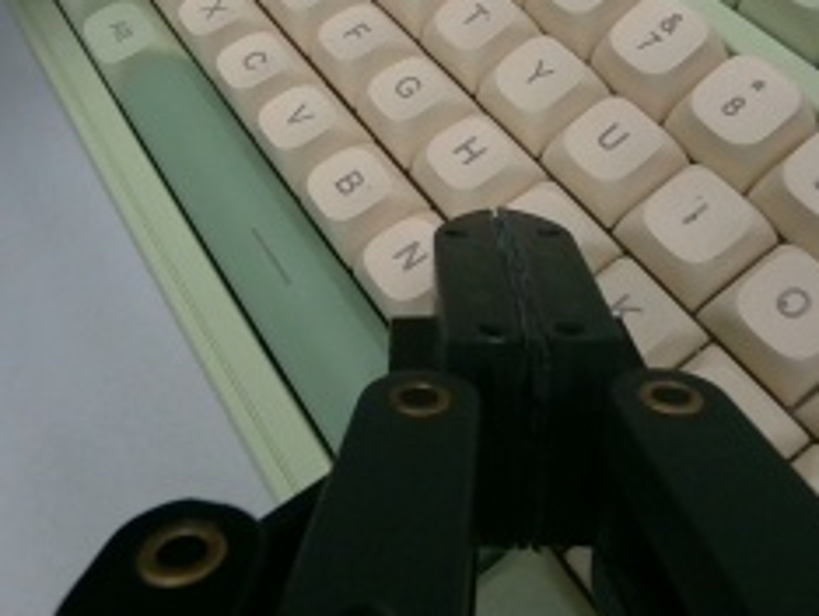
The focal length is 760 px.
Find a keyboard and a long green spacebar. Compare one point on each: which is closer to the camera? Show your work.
Keyboard: pixel (400, 15), depth ≈ 15.5 cm
Long green spacebar: pixel (313, 320), depth ≈ 12.3 cm
Compare the depths: 12.3 < 15.5
Answer: long green spacebar
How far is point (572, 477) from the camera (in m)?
0.08
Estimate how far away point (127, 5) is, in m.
0.17
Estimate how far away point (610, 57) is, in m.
0.13
